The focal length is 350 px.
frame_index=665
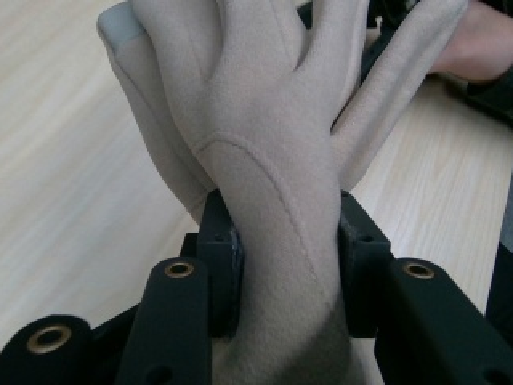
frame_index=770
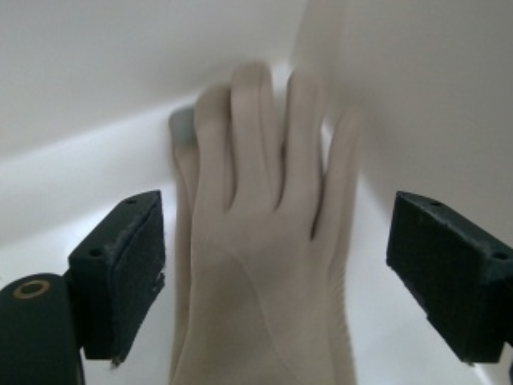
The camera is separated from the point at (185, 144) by 21.5 centimetres.
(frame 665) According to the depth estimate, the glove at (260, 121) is 9.1 centimetres from the camera.
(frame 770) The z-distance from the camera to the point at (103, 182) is 20.3 centimetres.
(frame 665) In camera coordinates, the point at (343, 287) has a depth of 8.2 centimetres.
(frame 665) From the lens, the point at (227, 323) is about 8.0 centimetres away.
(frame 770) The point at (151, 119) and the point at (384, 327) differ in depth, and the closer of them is the point at (384, 327).
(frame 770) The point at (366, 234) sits 21.2 centimetres from the camera.
